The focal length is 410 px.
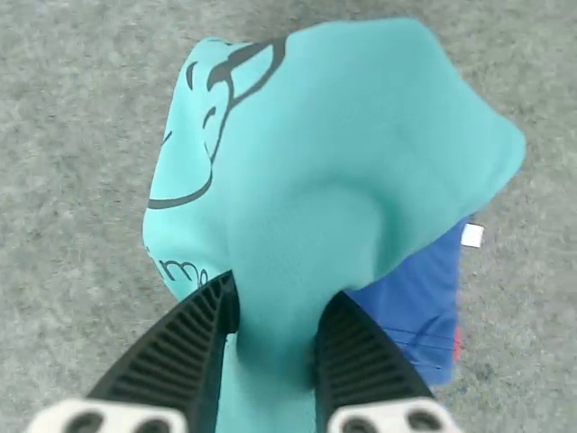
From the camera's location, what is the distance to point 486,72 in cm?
29.4

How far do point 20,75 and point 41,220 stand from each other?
0.321ft

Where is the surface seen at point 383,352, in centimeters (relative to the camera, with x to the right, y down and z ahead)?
(2.0, 3.1, 9.4)

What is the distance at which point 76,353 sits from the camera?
0.878 feet

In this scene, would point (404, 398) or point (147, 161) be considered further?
point (147, 161)

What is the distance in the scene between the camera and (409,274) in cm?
24.4

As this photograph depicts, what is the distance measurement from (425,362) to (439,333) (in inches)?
0.75

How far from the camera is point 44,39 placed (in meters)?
0.272

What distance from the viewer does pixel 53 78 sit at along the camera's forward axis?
271 millimetres

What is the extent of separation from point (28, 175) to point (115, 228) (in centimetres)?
6.6

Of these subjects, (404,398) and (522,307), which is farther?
(522,307)

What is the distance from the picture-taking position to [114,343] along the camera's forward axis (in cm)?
27.0

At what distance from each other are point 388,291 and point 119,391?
7.34 inches

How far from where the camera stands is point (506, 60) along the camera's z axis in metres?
0.295

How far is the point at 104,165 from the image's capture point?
272mm

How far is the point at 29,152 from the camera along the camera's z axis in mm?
269

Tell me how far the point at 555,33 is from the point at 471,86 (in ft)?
0.255

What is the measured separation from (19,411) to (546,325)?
367 mm

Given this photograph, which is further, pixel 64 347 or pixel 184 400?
pixel 64 347

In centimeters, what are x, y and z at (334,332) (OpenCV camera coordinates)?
(1.0, 2.9, 10.3)

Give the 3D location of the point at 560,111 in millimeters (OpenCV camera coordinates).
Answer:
(192, -77, 298)
